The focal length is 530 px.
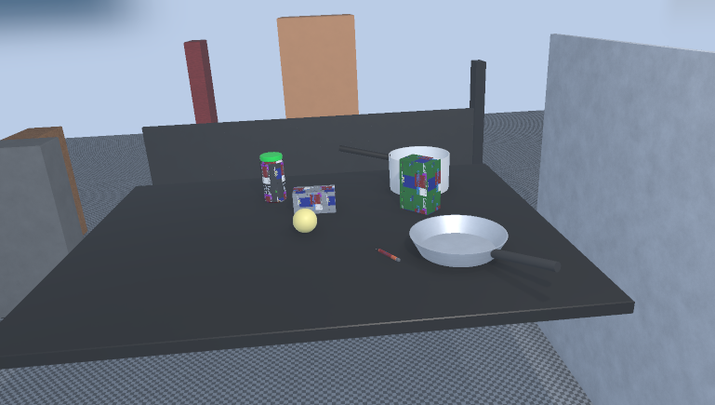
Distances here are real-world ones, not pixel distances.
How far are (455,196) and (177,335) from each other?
96.0cm

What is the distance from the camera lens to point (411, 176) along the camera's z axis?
153.4cm

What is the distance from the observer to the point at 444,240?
1.358 meters

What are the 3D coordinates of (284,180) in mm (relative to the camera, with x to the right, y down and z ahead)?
(-233, -71, 1687)

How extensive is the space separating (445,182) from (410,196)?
205 mm

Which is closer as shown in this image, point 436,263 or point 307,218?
point 436,263

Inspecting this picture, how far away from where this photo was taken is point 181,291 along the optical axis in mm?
1184

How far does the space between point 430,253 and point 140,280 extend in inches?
26.66

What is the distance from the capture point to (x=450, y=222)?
140.6 centimetres

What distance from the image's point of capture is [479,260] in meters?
1.214

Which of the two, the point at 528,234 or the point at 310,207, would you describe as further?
the point at 310,207

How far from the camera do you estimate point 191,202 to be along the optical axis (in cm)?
173.6

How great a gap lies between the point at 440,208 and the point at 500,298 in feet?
1.721

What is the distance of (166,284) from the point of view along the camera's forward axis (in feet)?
4.002

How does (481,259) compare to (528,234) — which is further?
(528,234)

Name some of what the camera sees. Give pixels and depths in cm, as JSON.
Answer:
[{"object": "pan", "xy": [468, 240], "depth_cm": 135.2}, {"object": "ball", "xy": [304, 220], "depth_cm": 142.1}, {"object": "jar", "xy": [272, 177], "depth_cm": 165.8}, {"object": "box", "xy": [419, 183], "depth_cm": 152.1}]

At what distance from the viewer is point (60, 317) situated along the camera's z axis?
1110 millimetres

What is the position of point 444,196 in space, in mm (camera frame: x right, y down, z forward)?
(278, -18, 1674)
